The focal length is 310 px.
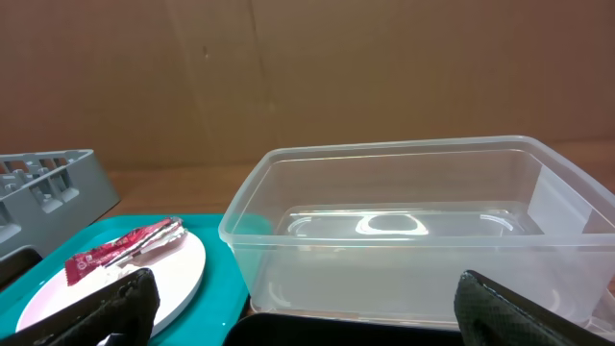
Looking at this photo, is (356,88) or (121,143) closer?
(356,88)

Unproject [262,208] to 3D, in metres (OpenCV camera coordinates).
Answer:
(-0.050, 0.043, 0.370)

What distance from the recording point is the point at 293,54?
54.3cm

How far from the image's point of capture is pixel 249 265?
27.2 centimetres

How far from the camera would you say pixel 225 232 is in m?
0.262

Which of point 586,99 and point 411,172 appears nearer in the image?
point 411,172

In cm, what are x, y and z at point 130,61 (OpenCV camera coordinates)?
(-33.5, -21.1, 59.3)

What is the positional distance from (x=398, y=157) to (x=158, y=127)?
1.658ft

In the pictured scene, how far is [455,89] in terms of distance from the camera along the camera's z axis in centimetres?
53.7

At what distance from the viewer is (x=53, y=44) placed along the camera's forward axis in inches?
23.68

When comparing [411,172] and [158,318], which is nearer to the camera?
[158,318]

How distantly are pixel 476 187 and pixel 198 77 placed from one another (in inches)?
19.74

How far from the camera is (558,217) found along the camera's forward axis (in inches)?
11.63

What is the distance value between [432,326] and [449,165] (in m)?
0.190

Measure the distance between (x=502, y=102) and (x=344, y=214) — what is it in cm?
35.9

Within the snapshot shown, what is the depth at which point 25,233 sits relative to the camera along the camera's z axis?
0.424 meters

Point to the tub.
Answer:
[413, 231]

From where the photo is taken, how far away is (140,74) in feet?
1.976
